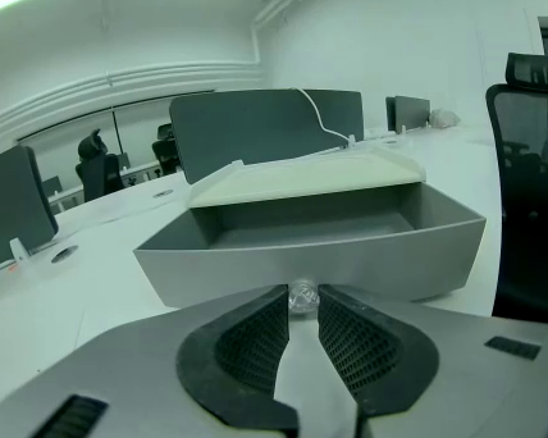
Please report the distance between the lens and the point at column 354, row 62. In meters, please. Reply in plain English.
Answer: The camera is 1.74 m from the point at column 354, row 62.
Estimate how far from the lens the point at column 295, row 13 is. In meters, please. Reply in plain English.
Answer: The point at column 295, row 13 sits about 1.94 m away.
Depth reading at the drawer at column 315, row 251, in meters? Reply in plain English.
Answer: Roughly 0.12 m from the viewpoint.
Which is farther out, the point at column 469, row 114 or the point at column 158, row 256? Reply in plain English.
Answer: My answer is the point at column 469, row 114.
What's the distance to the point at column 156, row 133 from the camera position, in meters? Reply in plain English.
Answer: Around 2.86 m.
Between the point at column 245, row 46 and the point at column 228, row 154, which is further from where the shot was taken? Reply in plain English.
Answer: The point at column 245, row 46, it's more distant.
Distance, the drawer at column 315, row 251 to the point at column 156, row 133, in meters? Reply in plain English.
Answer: Straight line: 3.68 m.
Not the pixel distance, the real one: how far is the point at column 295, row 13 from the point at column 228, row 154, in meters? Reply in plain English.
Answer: Straight line: 3.23 m.
